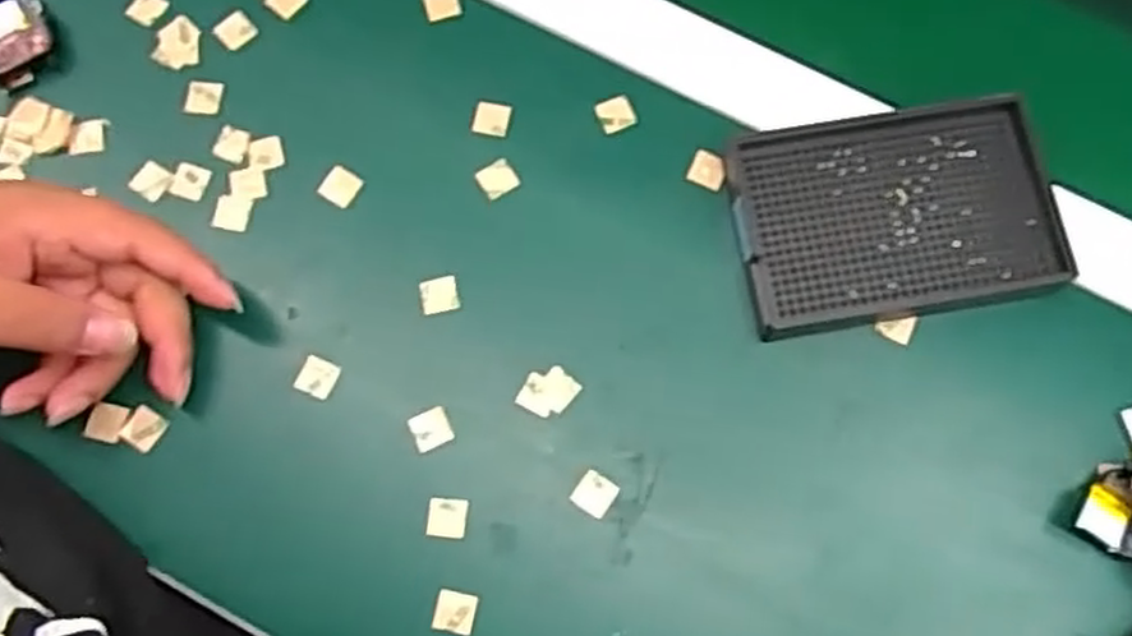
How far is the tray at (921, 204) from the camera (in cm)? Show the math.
Endpoints: (738, 243), (1052, 188)
Actual size ≈ 14.3 cm
Size in pixels = √((1052 - 738)² + (243 - 188)²) = 319 px
Focal length ≈ 980 px
Distance = focal length · actual size / size in pixels = 980 · 14.3 / 319 = 43.9 cm
